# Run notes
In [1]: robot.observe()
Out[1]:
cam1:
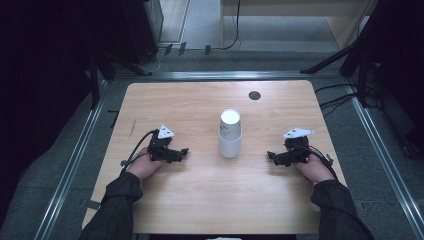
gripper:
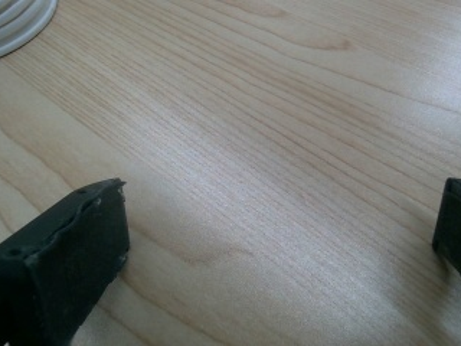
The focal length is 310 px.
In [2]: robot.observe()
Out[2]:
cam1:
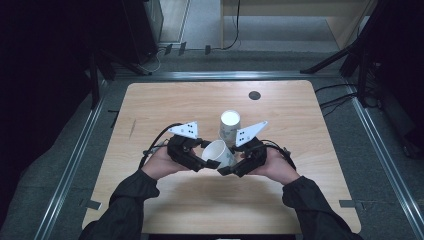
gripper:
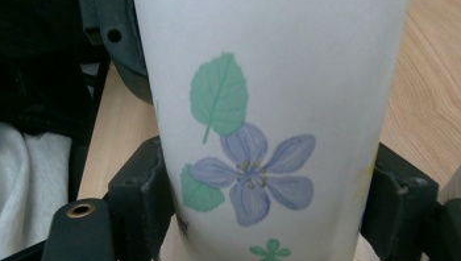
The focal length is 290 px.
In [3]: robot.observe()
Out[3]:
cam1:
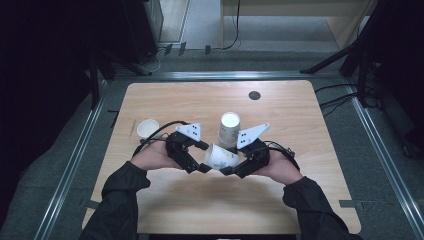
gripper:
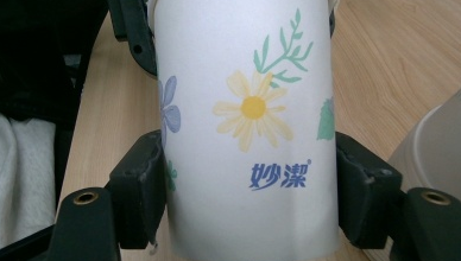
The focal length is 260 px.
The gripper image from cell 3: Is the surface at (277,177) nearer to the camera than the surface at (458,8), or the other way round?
the surface at (277,177)

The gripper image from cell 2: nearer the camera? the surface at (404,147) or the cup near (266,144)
the cup near (266,144)

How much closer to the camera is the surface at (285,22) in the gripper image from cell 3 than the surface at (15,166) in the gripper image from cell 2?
21.6 centimeters

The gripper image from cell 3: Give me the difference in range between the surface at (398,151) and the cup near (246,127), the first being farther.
5.7 centimeters

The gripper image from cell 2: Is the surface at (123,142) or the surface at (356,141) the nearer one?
the surface at (356,141)

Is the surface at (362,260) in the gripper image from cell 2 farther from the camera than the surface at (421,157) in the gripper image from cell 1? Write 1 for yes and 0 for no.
1

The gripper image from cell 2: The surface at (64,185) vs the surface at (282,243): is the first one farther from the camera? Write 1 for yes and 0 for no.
1

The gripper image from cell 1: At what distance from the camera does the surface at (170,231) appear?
9.8 centimeters

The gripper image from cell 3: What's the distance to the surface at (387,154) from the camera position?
21.2 centimeters

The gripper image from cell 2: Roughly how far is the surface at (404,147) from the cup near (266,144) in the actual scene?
19.1 centimeters

